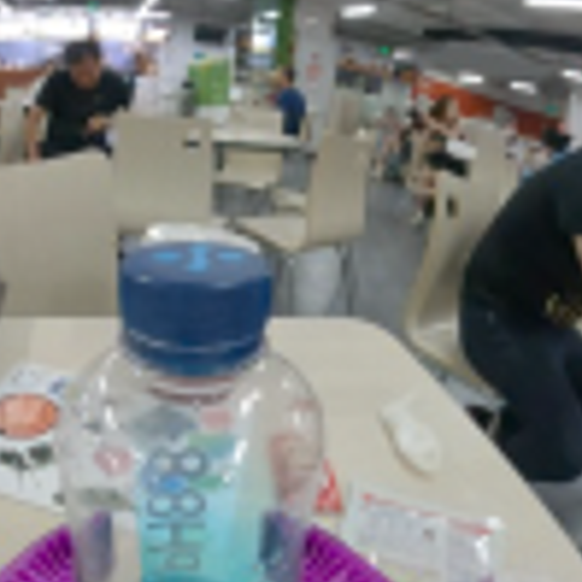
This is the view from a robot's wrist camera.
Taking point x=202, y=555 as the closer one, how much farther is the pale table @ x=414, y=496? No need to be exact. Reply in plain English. 262 mm more distance.
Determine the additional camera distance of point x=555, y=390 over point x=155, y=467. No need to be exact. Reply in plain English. The gap is 958 mm.
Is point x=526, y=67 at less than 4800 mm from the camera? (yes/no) no
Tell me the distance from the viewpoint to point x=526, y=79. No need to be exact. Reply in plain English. Estimated at 7644 mm.
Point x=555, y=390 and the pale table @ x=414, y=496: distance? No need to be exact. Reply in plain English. Looks like 867 mm.
